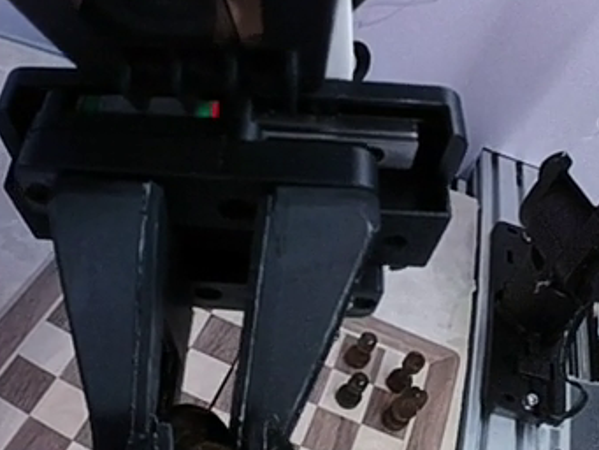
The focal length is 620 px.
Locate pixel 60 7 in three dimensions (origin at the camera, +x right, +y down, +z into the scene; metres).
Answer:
(-0.025, -0.023, 0.060)

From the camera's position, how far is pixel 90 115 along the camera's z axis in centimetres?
11.7

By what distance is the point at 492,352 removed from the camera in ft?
1.508

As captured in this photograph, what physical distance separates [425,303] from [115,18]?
455mm

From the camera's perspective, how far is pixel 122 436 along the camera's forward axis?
3.78 inches

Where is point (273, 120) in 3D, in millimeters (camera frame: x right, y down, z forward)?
(-5, -21, 122)

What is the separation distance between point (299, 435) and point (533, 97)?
429mm

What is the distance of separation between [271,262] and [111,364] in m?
0.032

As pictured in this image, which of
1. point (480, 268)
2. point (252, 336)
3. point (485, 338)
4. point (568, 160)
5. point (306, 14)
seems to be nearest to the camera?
point (306, 14)

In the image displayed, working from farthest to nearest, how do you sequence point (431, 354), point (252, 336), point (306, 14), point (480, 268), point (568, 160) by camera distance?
point (480, 268)
point (431, 354)
point (568, 160)
point (252, 336)
point (306, 14)

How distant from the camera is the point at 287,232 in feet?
0.348

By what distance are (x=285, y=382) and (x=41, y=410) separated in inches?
11.23

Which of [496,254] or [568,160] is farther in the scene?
[496,254]

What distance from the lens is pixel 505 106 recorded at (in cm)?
62.4

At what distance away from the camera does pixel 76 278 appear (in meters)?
0.103

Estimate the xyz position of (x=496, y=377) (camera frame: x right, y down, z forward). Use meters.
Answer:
(0.149, 0.115, 0.444)

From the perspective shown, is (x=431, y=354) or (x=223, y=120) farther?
(x=431, y=354)

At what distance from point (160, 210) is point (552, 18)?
0.550 metres

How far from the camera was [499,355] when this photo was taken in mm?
458

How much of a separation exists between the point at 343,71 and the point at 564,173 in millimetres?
312

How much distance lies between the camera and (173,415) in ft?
0.327

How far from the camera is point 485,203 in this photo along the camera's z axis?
599 millimetres

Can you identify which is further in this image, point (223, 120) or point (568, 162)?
point (568, 162)
